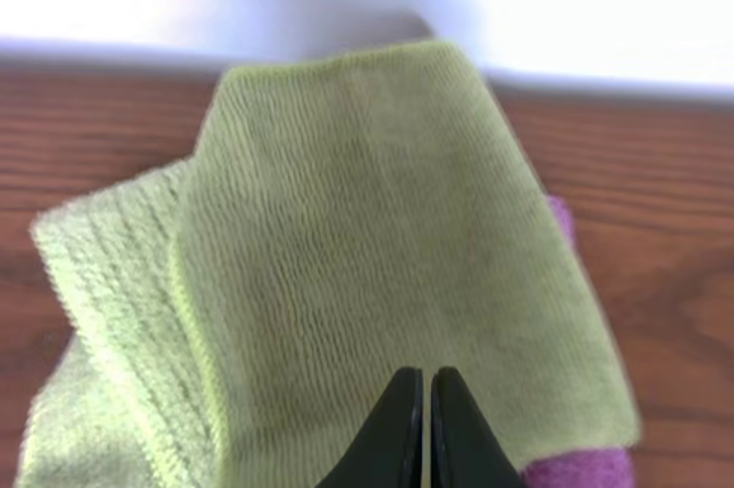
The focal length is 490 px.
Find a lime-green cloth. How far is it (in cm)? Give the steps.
Location: (341, 252)
Opposite edges: (58, 293), (568, 245)
Size in pixels = sqrt((568 - 58)**2 + (293 - 245)**2) = 512 px
Actual size ~ 14.9 cm
Distance = focal length * actual size / size in pixels = 490 * 14.9 / 512 = 14.3 cm
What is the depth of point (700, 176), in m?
0.233
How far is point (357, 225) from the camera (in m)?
0.152
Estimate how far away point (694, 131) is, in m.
0.240
